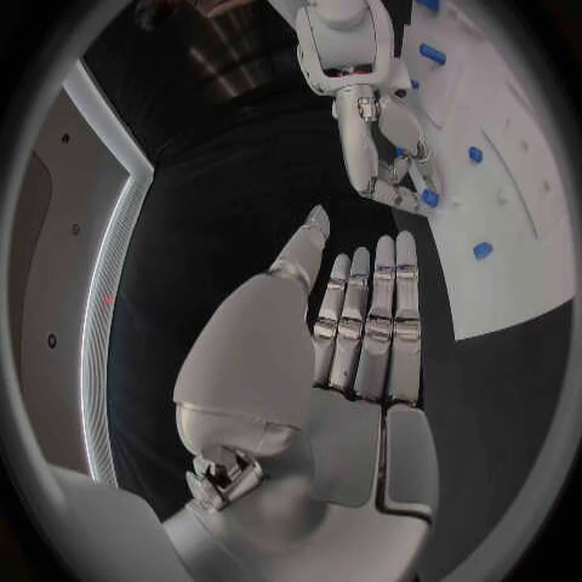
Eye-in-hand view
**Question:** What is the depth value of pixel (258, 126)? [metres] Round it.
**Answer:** 1.03 m

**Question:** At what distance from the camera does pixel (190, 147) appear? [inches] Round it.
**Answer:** 44 in

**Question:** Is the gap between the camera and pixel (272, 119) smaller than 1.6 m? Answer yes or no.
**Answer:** Yes

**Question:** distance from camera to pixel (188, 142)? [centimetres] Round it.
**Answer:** 107 cm

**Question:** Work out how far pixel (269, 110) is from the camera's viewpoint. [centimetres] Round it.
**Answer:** 102 cm

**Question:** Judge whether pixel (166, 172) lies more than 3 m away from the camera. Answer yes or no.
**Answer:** No

